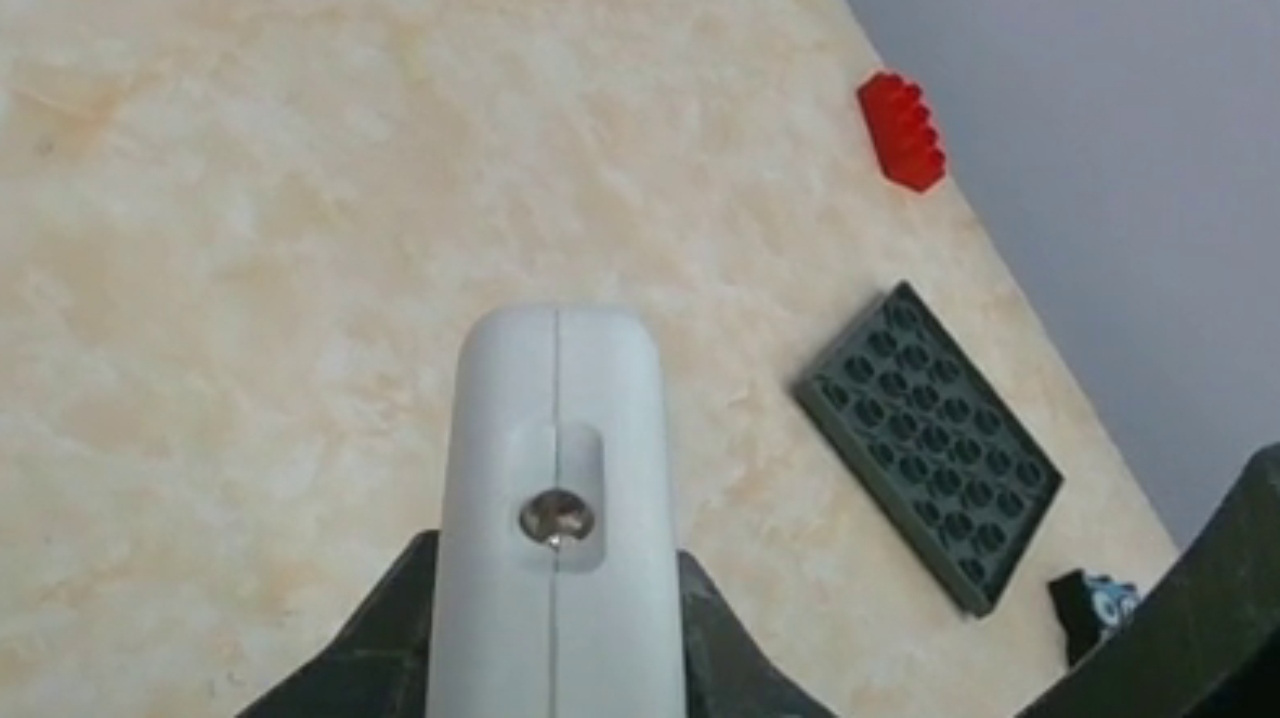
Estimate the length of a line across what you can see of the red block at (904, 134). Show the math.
Real span ≈ 7.0 cm
Edge pixels: (883, 71), (922, 188)
Span in the image = sqrt((922 - 883)^2 + (188 - 71)^2) = 123 px
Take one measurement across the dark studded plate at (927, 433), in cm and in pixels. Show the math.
Real span ≈ 13.0 cm
Edge pixels: (843, 333), (1020, 553)
Span in the image = sqrt((1020 - 843)^2 + (553 - 333)^2) = 282 px
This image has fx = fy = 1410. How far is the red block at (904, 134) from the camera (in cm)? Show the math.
Depth = focal length * real span / span in the image = 1410 * 7.0 / 123 = 80.2 cm
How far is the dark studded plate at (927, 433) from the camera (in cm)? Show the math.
Depth = focal length * real span / span in the image = 1410 * 13.0 / 282 = 65.0 cm
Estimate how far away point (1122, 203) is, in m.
0.814
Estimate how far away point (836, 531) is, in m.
0.582
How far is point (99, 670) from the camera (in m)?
0.358
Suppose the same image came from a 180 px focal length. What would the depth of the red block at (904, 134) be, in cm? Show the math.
Depth = focal length * real span / span in the image = 180 * 7.0 / 123 = 10.2 cm
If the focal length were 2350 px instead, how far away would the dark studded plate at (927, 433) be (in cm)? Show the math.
Depth = focal length * real span / span in the image = 2350 * 13.0 / 282 = 108.3 cm
